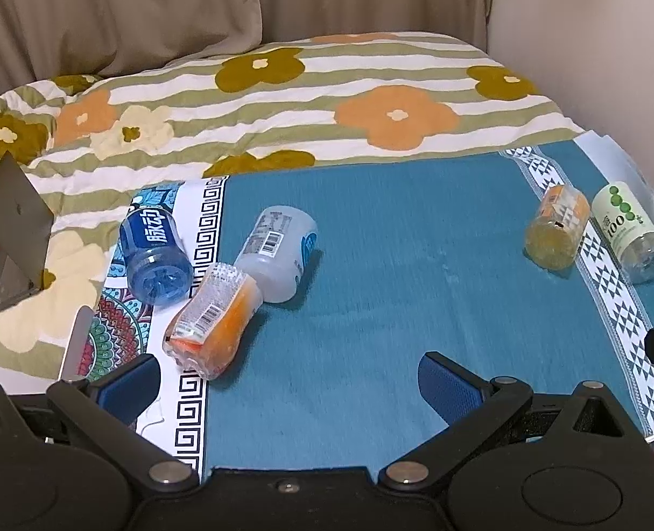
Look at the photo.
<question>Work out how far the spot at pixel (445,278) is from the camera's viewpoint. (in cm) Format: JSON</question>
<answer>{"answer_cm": 38.3}</answer>
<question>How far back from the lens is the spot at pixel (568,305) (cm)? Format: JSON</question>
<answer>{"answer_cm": 35.4}</answer>
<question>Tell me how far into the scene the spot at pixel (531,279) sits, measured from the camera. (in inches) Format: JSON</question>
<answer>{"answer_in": 14.8}</answer>
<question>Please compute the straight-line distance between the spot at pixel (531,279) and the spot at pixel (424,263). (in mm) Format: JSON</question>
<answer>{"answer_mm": 116}</answer>
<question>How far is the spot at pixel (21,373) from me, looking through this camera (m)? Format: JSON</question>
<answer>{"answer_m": 0.539}</answer>
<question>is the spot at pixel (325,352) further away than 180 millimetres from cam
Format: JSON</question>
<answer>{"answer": true}</answer>
